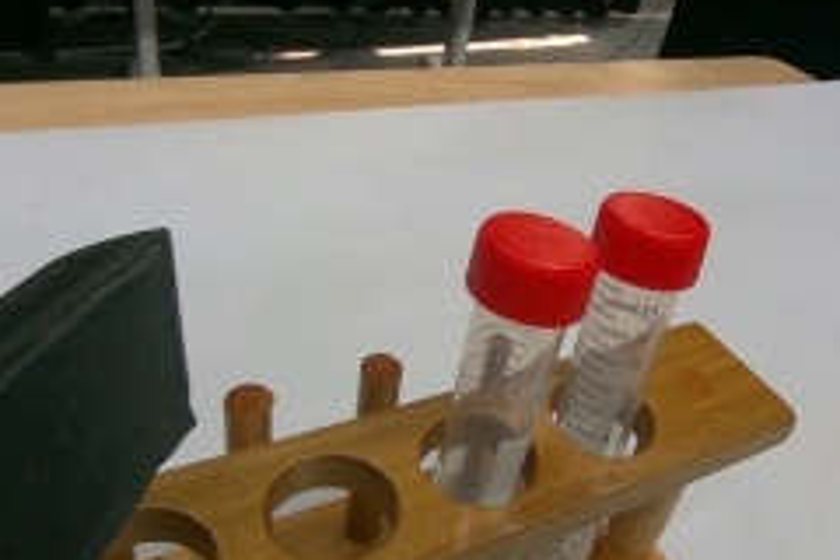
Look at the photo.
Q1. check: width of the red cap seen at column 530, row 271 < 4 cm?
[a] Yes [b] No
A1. a

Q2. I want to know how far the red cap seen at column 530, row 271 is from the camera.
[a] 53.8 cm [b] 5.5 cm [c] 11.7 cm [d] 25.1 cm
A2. c

